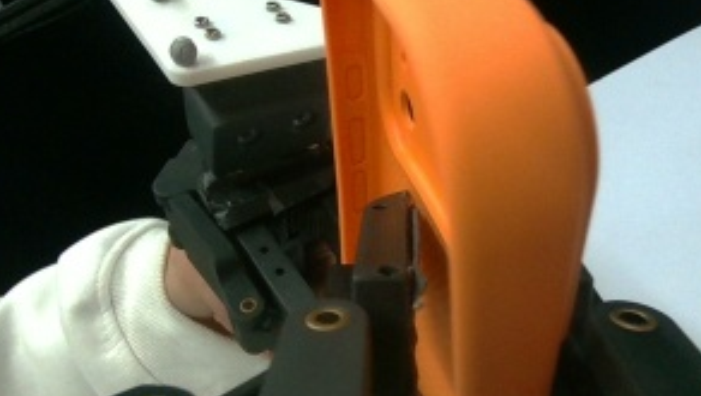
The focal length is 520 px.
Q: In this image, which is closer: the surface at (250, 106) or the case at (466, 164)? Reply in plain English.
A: The case at (466, 164) is in front.
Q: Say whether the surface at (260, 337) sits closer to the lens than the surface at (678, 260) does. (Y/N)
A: Y
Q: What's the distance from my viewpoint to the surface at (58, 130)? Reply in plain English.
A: 915 millimetres or so.
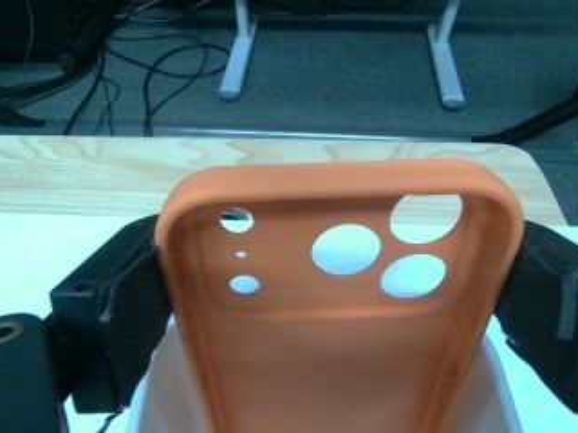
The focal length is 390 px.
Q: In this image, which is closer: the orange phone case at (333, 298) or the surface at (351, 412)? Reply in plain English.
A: The orange phone case at (333, 298) is in front.
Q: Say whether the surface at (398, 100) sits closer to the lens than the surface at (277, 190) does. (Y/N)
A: N
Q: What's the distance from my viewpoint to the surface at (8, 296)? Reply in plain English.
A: 223 millimetres or so.
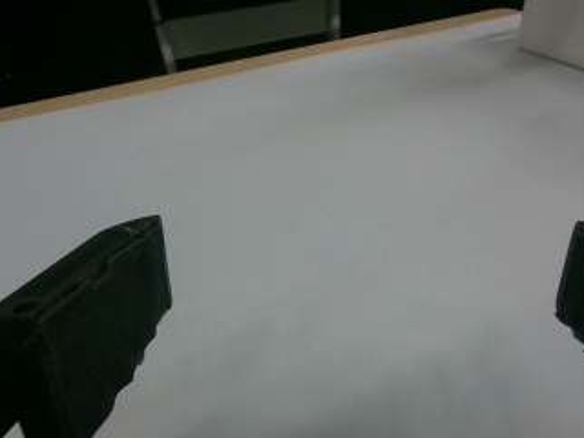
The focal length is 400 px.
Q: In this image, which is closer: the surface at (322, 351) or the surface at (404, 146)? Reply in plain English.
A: The surface at (322, 351) is in front.
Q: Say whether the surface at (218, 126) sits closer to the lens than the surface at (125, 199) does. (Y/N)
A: N
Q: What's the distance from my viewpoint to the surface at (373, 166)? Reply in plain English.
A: 273 millimetres or so.
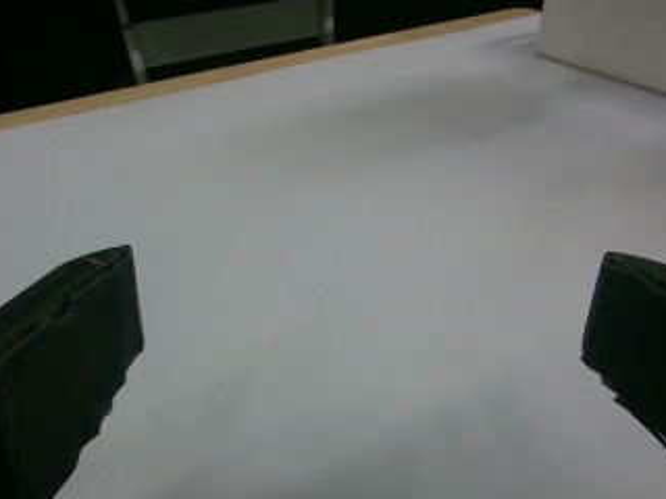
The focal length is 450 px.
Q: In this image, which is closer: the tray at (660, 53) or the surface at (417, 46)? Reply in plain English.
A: The tray at (660, 53) is in front.
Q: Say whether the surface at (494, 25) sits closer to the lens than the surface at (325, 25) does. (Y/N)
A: Y
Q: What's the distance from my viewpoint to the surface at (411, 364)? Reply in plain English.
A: 182 millimetres or so.
